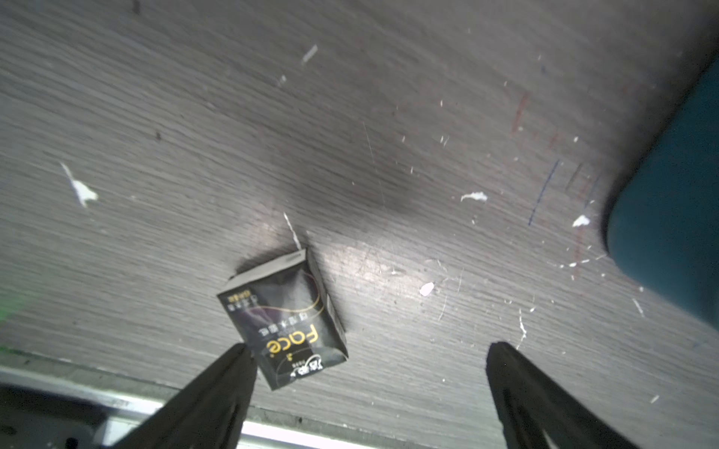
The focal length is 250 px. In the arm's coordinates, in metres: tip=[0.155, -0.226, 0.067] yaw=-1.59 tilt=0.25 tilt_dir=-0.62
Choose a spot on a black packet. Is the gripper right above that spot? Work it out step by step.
Black packet: pixel (284, 318)
Where the gripper would land: (350, 279)
Gap right in the image ≈ -0.036 m
Gap up in the image ≈ -0.005 m
Image right, in the arm's axes = (cos(yaw), sin(yaw)) = (cos(-1.59), sin(-1.59)) = (-0.019, -1.000)
Image up, in the arm's axes = (-sin(yaw), cos(yaw)) = (1.000, -0.019)
Move = gap right * image right + gap up * image up = -0.036 * (-0.019, -1.000) + (-0.005) * (1.000, -0.019) = (-0.004, 0.036) m
New position = tip + move = (0.155, -0.226) + (-0.004, 0.036) = (0.151, -0.190) m
Distance to move = sqrt((-0.004)^2 + 0.036^2) = 0.036 m
Lined up (within 0.02 m)? 0.036 >= 0.02, so no
